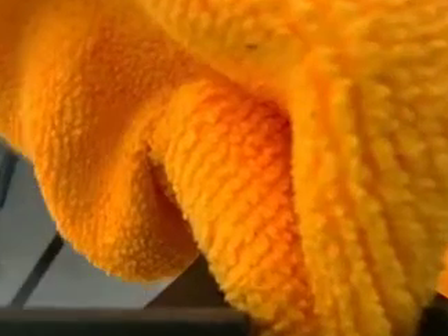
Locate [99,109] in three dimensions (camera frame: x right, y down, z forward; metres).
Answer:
(-0.023, -0.011, 0.083)

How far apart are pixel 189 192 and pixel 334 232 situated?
23 millimetres

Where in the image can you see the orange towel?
[344, 303]

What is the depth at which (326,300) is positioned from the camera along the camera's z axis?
0.204 ft

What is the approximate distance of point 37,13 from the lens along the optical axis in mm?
79

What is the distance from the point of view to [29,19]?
0.263 ft

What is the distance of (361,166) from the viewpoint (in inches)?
2.38

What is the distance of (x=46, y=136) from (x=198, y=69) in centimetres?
3.4

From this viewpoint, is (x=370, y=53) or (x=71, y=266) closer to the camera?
(x=370, y=53)

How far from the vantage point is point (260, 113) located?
0.225 ft

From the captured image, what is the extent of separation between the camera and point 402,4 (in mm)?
60

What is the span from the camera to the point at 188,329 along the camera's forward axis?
0.119 ft

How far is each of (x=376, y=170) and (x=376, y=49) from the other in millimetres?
17

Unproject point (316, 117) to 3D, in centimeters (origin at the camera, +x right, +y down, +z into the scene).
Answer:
(1.3, -0.7, 6.1)

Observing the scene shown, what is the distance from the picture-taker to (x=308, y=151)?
6.2cm

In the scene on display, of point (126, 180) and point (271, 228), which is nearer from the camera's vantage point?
point (271, 228)

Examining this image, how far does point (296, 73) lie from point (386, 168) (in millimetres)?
18

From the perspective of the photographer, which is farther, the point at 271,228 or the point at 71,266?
the point at 71,266
